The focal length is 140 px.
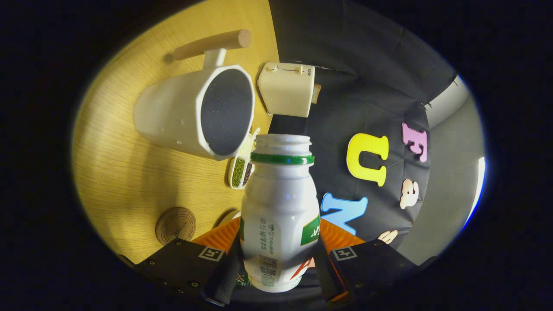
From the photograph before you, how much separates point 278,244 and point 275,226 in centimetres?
1.7

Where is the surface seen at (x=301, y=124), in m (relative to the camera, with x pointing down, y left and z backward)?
(-0.206, -0.113, -0.670)

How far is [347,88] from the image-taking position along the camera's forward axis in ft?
2.179

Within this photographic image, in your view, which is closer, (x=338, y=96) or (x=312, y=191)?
(x=312, y=191)

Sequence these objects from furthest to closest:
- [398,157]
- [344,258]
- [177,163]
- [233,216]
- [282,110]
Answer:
1. [398,157]
2. [282,110]
3. [233,216]
4. [177,163]
5. [344,258]

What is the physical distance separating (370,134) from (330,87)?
38.4 centimetres

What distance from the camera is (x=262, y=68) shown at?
305mm

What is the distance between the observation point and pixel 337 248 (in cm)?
6.9

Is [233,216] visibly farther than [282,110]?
No

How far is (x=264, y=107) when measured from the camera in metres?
0.413

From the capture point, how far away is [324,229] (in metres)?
0.105

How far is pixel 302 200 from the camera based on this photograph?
0.079 m

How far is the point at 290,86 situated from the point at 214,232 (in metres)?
0.350

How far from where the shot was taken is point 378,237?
0.566m

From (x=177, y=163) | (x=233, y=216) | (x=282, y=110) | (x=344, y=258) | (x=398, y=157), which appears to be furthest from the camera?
(x=398, y=157)

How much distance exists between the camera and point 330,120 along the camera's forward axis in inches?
25.95

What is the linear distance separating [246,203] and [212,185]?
5.48 inches

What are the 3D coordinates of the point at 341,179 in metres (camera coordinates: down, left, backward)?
(0.099, -0.303, -0.628)

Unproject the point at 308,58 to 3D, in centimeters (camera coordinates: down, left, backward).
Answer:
(-67.2, -17.1, -58.9)

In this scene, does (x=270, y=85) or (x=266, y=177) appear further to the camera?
(x=270, y=85)

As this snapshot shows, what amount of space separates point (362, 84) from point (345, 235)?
38.25 inches

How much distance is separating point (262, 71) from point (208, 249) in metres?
0.393

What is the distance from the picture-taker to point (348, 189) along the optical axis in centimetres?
61.9
